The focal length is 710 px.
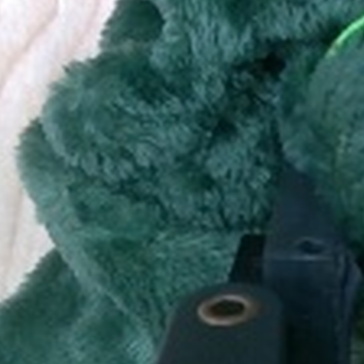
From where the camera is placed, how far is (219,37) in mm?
95

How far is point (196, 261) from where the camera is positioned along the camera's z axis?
98 mm

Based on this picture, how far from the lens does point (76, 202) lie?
0.345 feet

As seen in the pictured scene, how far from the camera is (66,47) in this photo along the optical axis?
18.4cm

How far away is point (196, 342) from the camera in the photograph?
68 mm

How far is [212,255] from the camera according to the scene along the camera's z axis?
3.87 inches

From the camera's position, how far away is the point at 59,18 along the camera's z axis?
0.608 ft
